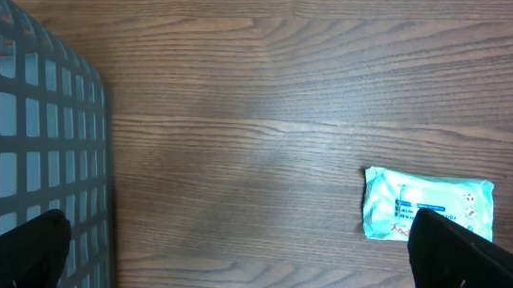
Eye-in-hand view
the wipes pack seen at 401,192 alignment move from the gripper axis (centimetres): right: 17.7, down: 13.4
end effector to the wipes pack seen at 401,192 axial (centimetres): 17.9
